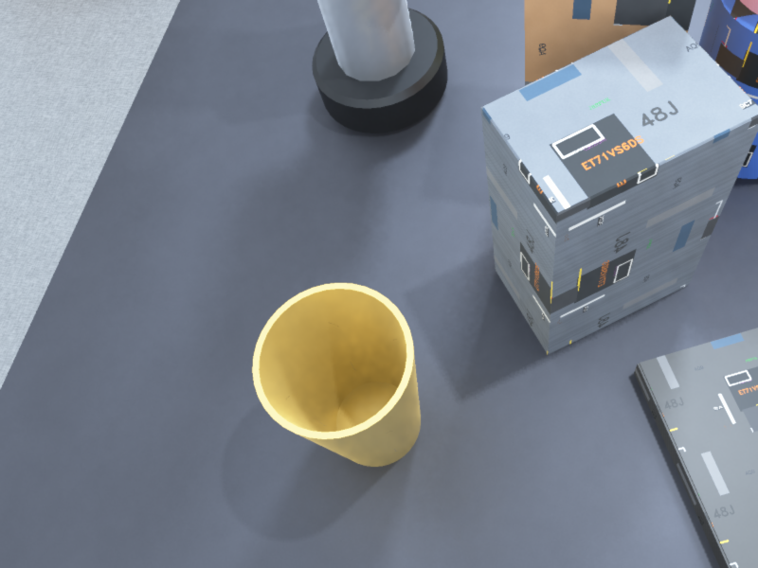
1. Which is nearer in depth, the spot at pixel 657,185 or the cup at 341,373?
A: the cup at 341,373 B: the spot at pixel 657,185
B
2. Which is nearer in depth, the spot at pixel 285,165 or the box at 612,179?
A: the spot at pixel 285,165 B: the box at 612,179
B
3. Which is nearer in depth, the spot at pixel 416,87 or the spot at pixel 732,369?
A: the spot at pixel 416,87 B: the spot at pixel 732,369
B
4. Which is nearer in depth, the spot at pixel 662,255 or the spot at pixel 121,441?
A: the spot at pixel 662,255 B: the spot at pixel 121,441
A
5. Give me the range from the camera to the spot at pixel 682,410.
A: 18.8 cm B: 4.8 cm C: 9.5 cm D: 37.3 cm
D
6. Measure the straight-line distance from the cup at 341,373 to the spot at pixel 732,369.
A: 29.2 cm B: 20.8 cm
B
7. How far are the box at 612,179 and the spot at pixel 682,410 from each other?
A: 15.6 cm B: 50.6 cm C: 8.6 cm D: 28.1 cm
A
